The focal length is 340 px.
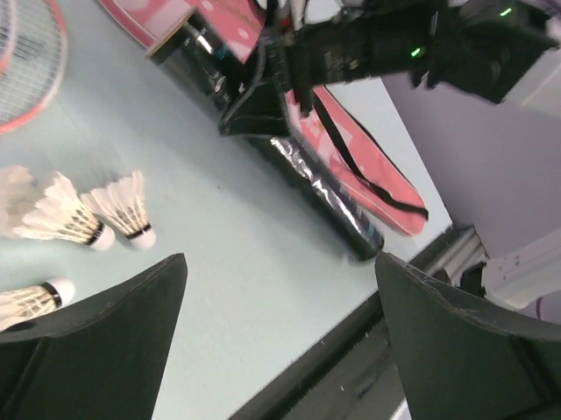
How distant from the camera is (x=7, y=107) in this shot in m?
0.338

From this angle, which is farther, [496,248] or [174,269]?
[496,248]

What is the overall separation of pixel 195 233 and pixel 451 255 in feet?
1.890

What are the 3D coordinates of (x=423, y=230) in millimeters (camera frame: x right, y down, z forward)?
(291, 37, 708)

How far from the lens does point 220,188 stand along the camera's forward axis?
455 mm

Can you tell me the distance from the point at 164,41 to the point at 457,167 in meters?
0.725

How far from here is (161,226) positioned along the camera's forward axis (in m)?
0.394

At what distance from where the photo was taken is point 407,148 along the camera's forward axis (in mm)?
768

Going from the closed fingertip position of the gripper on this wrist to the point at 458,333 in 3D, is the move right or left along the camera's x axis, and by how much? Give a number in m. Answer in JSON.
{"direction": "right", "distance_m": 0.042}

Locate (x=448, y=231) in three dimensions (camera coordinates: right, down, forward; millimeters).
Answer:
(373, 42, 772)

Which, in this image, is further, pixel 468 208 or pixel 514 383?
pixel 468 208

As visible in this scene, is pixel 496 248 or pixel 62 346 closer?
pixel 62 346

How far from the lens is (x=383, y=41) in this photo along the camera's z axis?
0.289 meters

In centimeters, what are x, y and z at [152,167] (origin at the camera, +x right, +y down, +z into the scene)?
(-15.7, -5.4, 40.9)

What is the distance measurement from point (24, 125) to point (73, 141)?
4.4cm

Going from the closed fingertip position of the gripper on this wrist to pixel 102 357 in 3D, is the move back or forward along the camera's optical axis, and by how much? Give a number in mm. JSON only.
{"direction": "back", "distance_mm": 69}

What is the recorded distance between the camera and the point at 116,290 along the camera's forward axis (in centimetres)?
10.0

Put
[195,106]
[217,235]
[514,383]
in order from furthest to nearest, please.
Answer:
[195,106] > [217,235] > [514,383]

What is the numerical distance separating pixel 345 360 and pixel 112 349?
45.9 cm

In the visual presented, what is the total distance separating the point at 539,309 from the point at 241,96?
2.611 ft

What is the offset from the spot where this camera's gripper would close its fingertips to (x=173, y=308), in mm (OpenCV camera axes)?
(-41, 20, -16)

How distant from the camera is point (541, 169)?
69.5cm

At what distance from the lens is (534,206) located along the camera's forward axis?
2.373ft

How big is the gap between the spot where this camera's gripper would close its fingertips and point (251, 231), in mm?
316

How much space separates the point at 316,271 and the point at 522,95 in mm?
329

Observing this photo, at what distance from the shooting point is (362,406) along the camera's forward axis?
47.7 centimetres

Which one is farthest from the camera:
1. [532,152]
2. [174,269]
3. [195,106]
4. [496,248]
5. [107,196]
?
[496,248]
